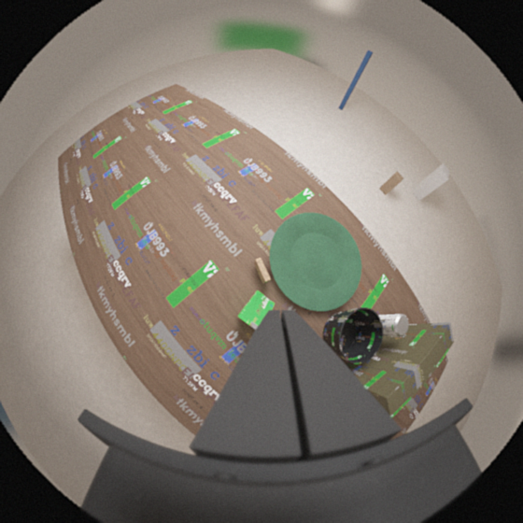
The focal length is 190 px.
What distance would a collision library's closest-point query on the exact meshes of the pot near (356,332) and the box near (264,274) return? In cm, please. 17.5 centimetres.
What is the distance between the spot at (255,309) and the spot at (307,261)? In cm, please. 19.1 centimetres.
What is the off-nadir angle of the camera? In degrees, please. 17 degrees.
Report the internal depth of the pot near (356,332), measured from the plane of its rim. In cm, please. 9.6 centimetres.
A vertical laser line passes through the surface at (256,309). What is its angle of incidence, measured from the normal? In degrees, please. 53 degrees.
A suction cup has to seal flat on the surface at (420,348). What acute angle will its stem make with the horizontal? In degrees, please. 0 degrees.
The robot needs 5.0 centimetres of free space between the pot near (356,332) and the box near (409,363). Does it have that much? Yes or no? No.
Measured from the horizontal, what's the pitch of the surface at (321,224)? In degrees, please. 13 degrees.
